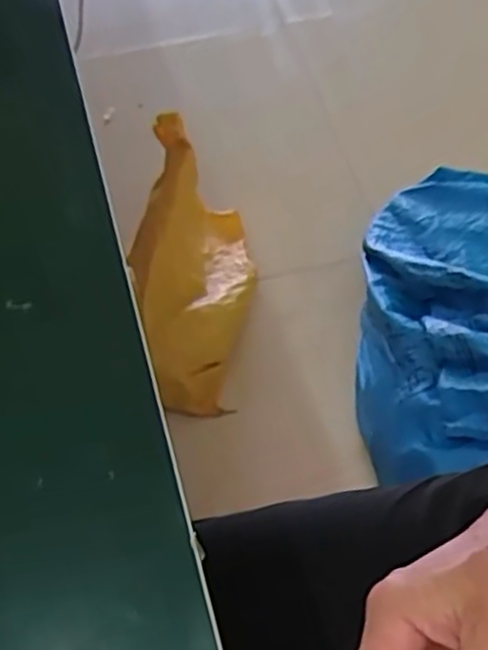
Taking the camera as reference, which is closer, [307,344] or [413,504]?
[413,504]

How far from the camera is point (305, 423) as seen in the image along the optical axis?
4.063 feet

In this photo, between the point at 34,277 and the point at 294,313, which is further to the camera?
the point at 294,313

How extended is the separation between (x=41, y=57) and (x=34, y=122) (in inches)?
3.62

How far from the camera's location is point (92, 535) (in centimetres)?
33.3

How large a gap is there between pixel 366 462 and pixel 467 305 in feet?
0.995

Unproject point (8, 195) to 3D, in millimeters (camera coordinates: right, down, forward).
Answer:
(-144, -77, 482)

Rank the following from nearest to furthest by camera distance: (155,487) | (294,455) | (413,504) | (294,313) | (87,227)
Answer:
(155,487)
(87,227)
(413,504)
(294,455)
(294,313)

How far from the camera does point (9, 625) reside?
0.310m

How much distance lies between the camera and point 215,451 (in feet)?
3.911

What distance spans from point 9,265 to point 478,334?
29.27 inches

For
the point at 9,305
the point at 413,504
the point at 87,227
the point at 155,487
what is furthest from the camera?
the point at 413,504

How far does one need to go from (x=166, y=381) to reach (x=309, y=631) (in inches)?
24.20

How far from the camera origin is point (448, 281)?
1132 millimetres

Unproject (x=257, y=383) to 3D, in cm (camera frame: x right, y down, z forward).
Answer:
(2.4, 10.1, 124.8)

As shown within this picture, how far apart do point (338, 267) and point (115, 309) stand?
1.049m

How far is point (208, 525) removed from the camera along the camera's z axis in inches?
23.09

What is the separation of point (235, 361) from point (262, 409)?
0.303ft

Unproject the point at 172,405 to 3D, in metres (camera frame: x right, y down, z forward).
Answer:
(-0.112, 0.132, 1.176)

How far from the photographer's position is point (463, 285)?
111.6 centimetres

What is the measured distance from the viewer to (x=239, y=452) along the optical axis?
119.7 cm

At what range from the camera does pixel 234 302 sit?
126.7 centimetres

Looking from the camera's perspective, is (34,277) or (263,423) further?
(263,423)
